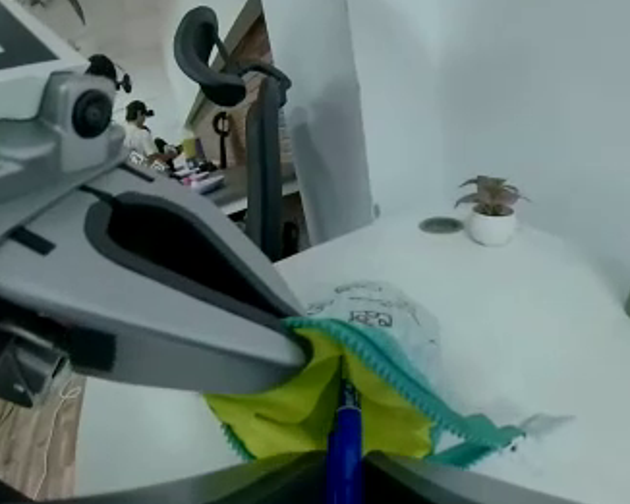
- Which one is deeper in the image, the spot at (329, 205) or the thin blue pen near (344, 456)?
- It would be the spot at (329, 205).
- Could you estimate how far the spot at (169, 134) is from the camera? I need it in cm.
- It's about 463.2 centimetres away.
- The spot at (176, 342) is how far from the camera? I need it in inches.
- Estimated at 2.9 inches.
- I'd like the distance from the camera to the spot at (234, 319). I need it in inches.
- The spot at (234, 319) sits about 3.5 inches away.
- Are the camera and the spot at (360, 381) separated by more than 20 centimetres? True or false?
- false
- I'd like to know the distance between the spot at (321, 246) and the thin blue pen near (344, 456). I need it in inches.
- Just about 14.6 inches.
